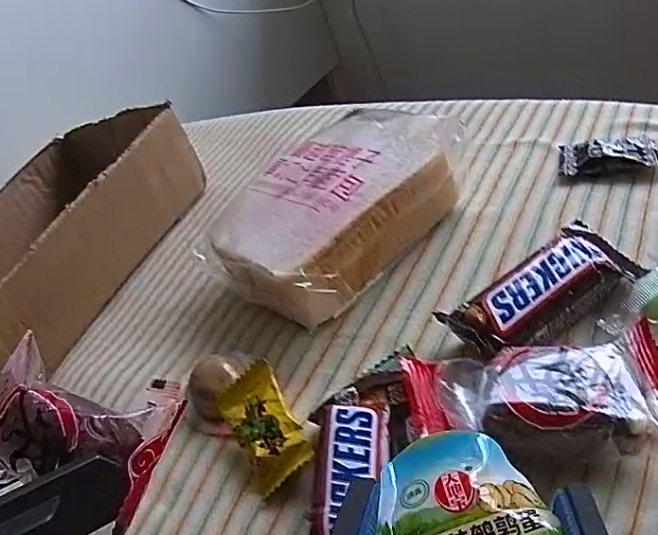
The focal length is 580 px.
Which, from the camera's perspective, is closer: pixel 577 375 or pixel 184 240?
pixel 577 375

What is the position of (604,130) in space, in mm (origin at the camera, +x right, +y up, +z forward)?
(146, 80, 289)

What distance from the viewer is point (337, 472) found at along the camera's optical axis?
0.168 m

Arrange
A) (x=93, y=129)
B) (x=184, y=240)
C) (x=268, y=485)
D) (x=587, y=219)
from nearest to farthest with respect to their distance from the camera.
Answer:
(x=268, y=485) < (x=587, y=219) < (x=184, y=240) < (x=93, y=129)

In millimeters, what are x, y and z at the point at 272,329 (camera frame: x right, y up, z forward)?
(-26, -27, 263)

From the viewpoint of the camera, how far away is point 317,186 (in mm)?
255

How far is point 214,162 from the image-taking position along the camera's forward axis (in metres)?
0.429

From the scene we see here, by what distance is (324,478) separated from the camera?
17.0 cm

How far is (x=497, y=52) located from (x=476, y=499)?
0.724 m

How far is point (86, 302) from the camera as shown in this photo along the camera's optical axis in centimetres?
32.1

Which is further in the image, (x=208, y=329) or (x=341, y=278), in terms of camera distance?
(x=208, y=329)

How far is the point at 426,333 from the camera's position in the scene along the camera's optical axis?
22.7cm

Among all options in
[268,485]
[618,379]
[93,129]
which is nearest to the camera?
[618,379]

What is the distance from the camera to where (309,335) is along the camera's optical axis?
25.1 centimetres

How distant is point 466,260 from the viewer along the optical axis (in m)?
0.250

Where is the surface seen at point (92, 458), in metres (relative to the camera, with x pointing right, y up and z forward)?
(-0.064, -0.046, 0.137)

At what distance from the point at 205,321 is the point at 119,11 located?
450mm

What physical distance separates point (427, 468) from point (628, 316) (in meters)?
0.115

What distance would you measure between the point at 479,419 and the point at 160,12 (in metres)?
0.616

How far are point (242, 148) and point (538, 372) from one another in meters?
0.320

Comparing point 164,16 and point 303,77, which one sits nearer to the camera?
point 164,16

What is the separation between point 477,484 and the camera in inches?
4.28

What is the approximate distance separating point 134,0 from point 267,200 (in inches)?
17.80
